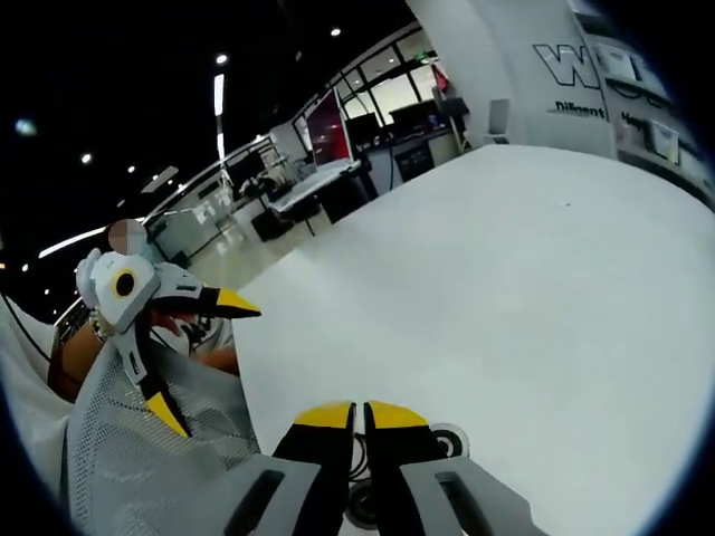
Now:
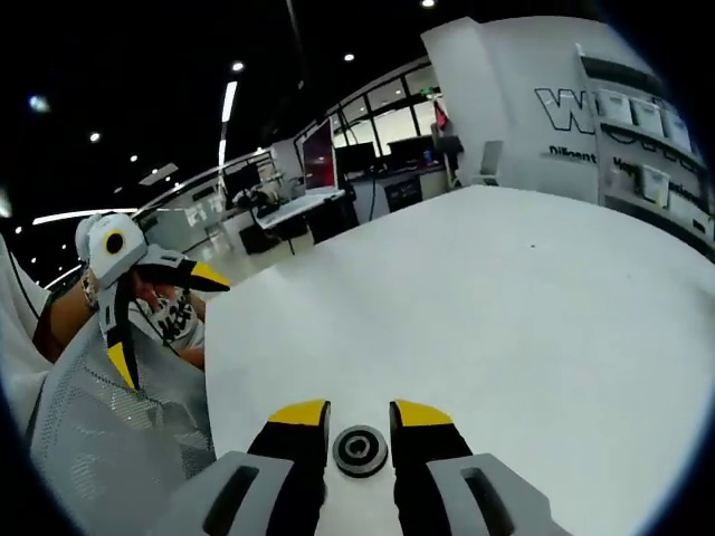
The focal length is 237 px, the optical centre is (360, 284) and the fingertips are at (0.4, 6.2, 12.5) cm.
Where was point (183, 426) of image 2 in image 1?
[223, 435]
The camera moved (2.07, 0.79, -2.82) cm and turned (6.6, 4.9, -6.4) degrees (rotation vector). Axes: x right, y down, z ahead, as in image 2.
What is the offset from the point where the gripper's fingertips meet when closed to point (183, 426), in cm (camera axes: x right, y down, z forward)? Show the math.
Same point in image 1: (223, 435)
Lens distortion: too large to triangulate
Depth by eye ≈ 18.3 cm
Right of the camera ≈ -20.9 cm
Down from the camera ≈ 16.7 cm
From the fingertips = (right, down, depth) - fingertips = (-20.9, 16.7, 18.3) - (0.4, 6.2, 12.5) = (-21.3, 10.5, 5.8) cm
If I closed now, would that point be between the fingertips? no
